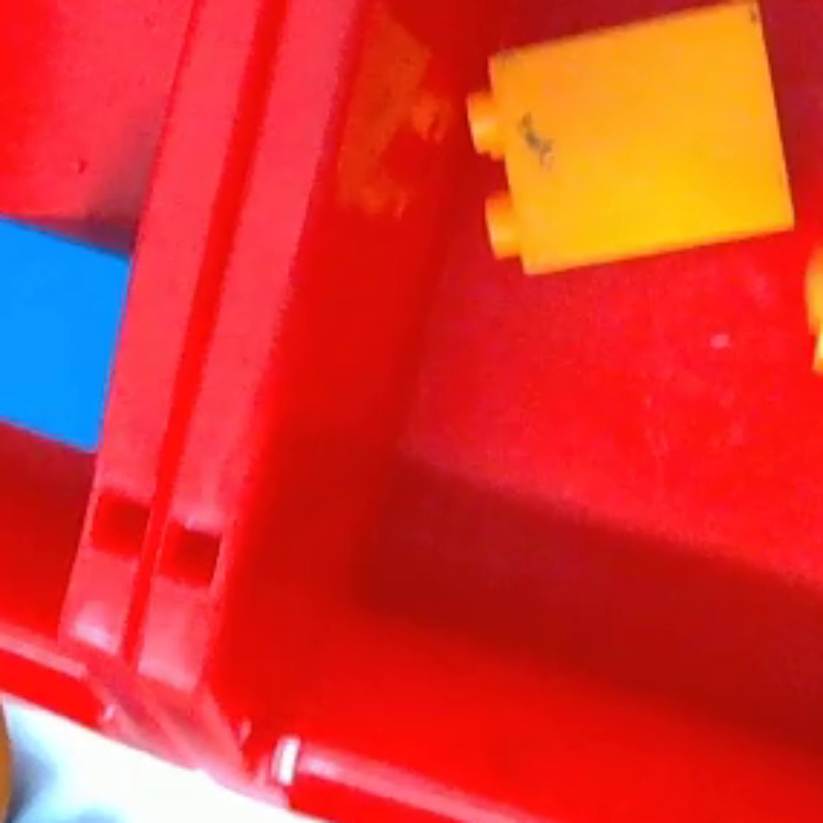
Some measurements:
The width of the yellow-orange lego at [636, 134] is 38 millimetres.
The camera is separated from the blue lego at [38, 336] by 182 millimetres.
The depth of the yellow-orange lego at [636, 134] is 159 millimetres.
